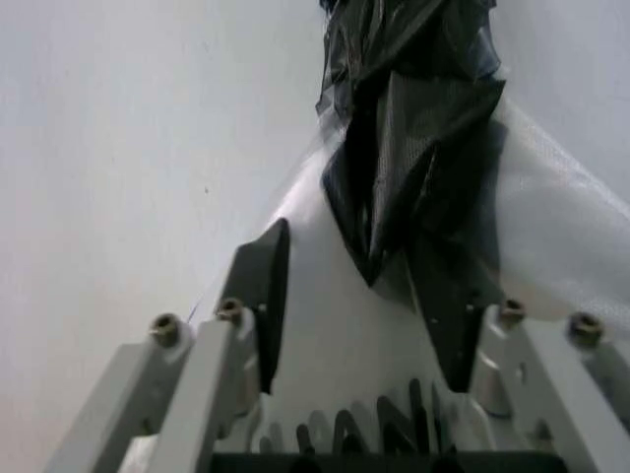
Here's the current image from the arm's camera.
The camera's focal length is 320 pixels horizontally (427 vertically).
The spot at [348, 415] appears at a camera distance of 15.1 cm.
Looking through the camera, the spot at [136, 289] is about 26.0 cm away.
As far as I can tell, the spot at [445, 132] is 10.5 cm from the camera.
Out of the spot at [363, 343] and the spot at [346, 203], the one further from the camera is the spot at [363, 343].
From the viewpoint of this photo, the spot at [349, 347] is 14.9 cm away.
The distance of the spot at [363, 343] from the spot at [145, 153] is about 17.9 cm.
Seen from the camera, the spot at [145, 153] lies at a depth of 22.2 cm.
